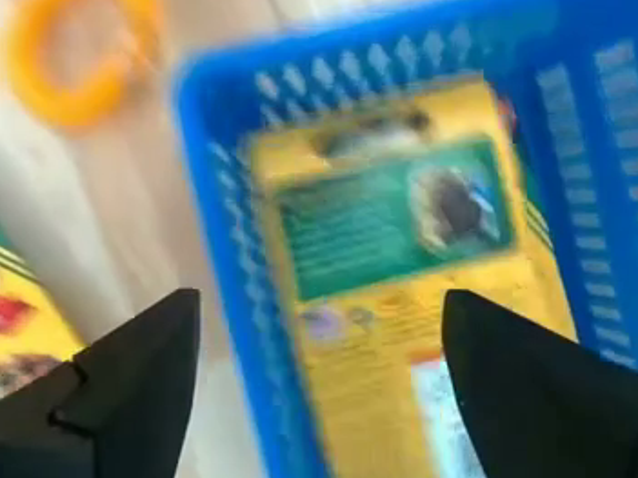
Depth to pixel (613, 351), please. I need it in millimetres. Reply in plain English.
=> It's 180 mm away.
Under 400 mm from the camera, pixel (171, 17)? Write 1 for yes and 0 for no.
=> 1
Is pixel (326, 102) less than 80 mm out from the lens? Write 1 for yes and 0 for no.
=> 0
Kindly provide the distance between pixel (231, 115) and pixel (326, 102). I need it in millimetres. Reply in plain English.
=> Looks like 28 mm.
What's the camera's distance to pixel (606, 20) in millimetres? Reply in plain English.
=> I'd say 142 mm.
